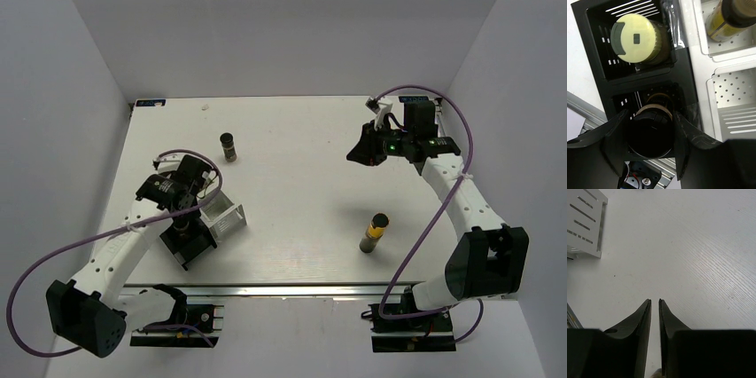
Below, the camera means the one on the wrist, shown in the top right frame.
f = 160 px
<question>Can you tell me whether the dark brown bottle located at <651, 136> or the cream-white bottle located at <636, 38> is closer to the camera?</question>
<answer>the dark brown bottle</answer>
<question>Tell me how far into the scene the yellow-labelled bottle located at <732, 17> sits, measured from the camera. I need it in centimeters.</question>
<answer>13.0 centimeters</answer>
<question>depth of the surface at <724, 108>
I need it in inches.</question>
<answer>10.3 inches</answer>
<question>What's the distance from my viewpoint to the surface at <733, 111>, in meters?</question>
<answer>0.240 meters</answer>
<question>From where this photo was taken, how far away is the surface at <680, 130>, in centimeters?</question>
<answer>9.6 centimeters</answer>
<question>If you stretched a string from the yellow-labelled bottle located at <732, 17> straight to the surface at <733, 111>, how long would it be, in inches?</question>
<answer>5.9 inches</answer>
